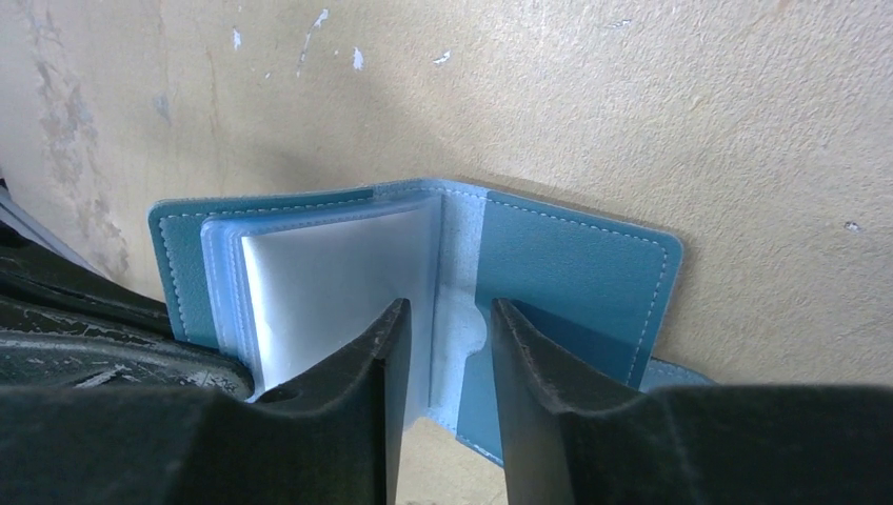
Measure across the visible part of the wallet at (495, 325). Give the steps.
True size ≈ 15.5 cm
Endpoints: (152, 242), (706, 377)
Size in pixels = √((706 − 152)² + (377 − 242)²) = 570 px
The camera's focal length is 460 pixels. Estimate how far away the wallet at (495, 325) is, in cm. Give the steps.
Depth = focal length × true size ÷ size in pixels = 460 × 15.5 ÷ 570 = 12.5 cm
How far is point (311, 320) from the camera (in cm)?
13.1
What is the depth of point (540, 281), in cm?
14.3
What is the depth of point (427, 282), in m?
0.160
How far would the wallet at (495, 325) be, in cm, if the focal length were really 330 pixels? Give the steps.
Depth = focal length × true size ÷ size in pixels = 330 × 15.5 ÷ 570 = 9.0 cm
